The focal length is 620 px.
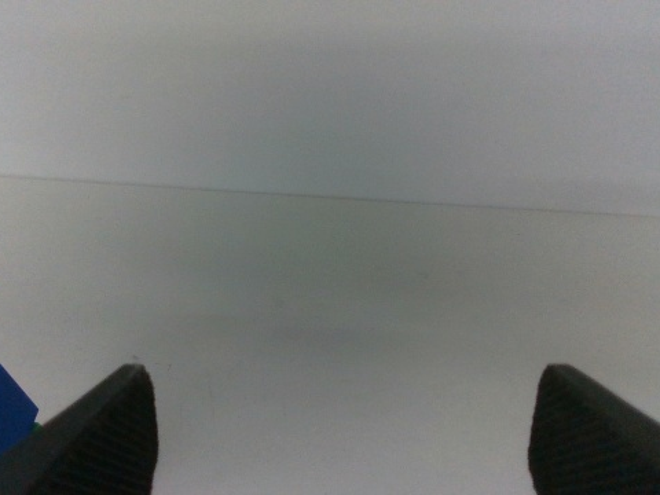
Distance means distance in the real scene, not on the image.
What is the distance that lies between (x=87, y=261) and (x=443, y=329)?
1.128ft

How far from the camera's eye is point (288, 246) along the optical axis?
0.598m

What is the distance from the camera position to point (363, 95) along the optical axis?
544 mm

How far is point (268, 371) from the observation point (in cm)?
50.0

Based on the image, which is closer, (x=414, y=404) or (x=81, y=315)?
(x=414, y=404)

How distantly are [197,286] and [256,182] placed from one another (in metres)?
0.134

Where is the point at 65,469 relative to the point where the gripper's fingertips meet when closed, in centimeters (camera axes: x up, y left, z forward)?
(0.4, 3.7, -3.9)

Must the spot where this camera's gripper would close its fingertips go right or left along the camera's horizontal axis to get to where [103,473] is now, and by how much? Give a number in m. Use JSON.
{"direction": "left", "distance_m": 0.036}

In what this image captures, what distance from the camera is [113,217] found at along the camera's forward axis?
64.1 cm

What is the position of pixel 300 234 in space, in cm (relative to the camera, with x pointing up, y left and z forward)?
(1.3, 2.9, 60.9)

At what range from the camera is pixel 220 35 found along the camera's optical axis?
52.4 centimetres

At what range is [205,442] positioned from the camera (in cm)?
45.8

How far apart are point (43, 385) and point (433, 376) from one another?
31.6 centimetres

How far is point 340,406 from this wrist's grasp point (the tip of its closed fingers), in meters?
0.367

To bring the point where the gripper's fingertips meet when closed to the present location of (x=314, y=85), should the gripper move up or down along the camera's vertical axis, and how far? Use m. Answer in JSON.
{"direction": "up", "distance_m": 0.174}

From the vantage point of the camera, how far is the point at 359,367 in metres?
0.498

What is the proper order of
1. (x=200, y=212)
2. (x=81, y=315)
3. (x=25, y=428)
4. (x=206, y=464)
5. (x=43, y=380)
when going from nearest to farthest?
(x=25, y=428) < (x=206, y=464) < (x=43, y=380) < (x=81, y=315) < (x=200, y=212)

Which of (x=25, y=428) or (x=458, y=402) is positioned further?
(x=458, y=402)

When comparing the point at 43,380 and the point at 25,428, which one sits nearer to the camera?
the point at 25,428

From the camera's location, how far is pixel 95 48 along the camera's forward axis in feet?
1.818

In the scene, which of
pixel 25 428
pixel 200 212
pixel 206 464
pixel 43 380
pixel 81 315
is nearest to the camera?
pixel 25 428

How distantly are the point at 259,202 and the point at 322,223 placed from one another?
75 millimetres

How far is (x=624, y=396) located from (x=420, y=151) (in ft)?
0.860

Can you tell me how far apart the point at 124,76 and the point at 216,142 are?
0.103m

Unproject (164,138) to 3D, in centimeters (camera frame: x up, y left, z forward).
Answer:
(10.9, 16.6, 61.5)

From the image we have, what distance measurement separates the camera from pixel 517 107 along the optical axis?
52.9 cm

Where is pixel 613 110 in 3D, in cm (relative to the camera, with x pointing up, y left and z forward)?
(11.1, -22.9, 51.6)
